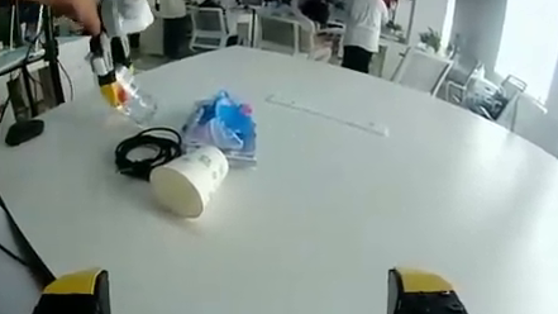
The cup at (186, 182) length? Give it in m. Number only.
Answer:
0.096
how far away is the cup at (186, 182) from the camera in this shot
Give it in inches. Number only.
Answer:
11.2
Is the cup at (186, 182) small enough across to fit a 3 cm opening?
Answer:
no
